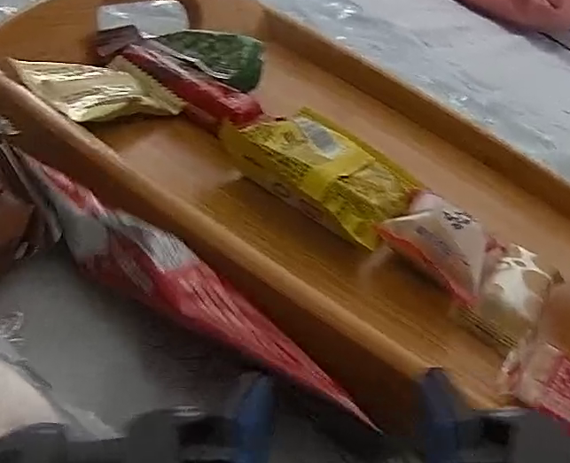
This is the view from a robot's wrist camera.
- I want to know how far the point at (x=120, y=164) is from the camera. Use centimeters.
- About 20.5 cm
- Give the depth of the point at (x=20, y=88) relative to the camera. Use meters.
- About 0.219 m
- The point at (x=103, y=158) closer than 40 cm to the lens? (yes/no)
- Yes
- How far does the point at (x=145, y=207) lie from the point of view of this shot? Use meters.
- About 0.200 m
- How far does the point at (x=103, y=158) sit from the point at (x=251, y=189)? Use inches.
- About 2.8 in
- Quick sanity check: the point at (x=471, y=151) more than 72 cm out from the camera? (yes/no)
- No
